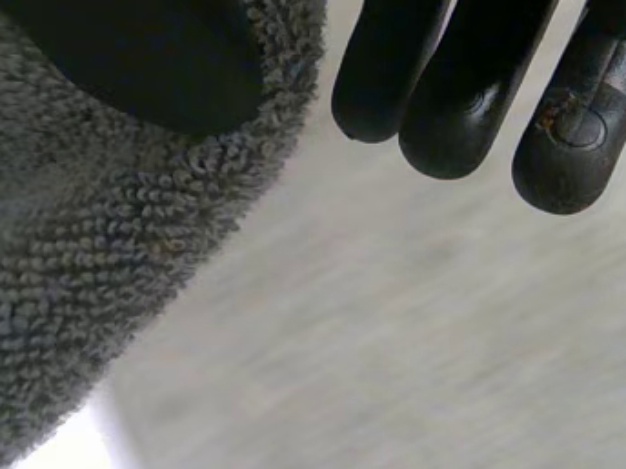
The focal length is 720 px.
What's the distance to the surface at (x=350, y=228) from the camera position, in mm? -> The surface at (x=350, y=228) appears at a camera distance of 723mm.
Of the two, the surface at (x=144, y=435) and the surface at (x=563, y=444), which one is farther back? -> Between the surface at (x=144, y=435) and the surface at (x=563, y=444), the more distant from the lens is the surface at (x=144, y=435).
If I drew a straight line from the surface at (x=324, y=235) to the surface at (x=148, y=377), how long would it be, in mm? -> The distance from the surface at (x=324, y=235) to the surface at (x=148, y=377) is 239mm.
I need the actual distance from the surface at (x=144, y=435) to the surface at (x=490, y=219), not the on-screen one. (Unit: mm) -> Measured in 3D, the distance from the surface at (x=144, y=435) to the surface at (x=490, y=219) is 417mm.
i need the depth for the surface at (x=490, y=219)
(Unit: mm) -> In this image, the depth of the surface at (x=490, y=219) is roughly 690mm.
